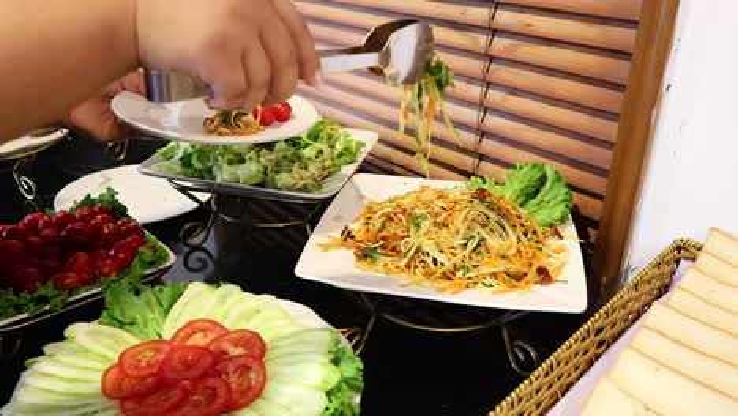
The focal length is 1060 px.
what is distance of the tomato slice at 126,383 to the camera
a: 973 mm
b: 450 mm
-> a
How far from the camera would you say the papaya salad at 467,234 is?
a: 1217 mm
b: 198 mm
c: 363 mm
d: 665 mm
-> a
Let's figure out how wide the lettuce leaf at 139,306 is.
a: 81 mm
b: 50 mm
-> a
